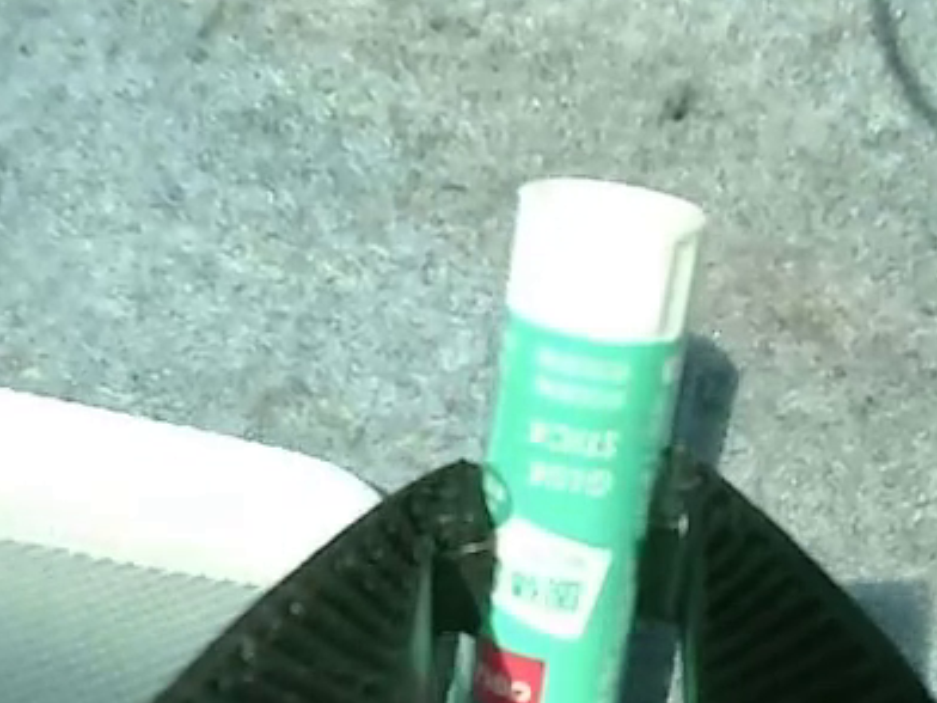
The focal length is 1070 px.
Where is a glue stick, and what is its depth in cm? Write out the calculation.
Location: (601, 271)
Opposite edges: (493, 517), (642, 538)
Size in pixels = √((642 − 493)² + (538 − 517)²) = 150 px
Physical size ≈ 1.7 cm
Distance from the camera = focal length × physical size ÷ size in pixels = 1070 × 1.7 ÷ 150 = 12.1 cm
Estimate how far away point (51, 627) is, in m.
0.163
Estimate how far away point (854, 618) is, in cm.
9.8
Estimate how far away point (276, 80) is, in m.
0.174
